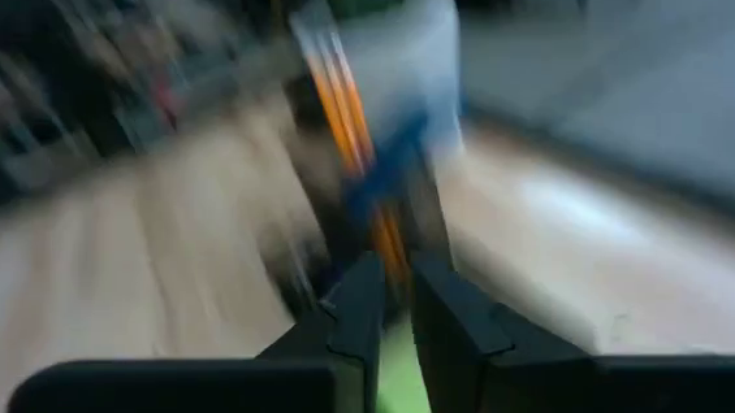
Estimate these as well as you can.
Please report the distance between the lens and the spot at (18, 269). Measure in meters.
The camera is 0.390 m from the spot at (18, 269).

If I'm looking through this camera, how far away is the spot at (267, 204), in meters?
Roughly 0.370 m from the viewpoint.

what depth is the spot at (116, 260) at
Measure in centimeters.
Approximately 36.2 cm.

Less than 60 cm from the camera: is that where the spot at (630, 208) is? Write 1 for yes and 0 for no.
1

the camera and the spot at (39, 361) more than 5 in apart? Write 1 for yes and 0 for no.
1

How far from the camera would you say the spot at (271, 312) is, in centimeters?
Its depth is about 27.8 cm.

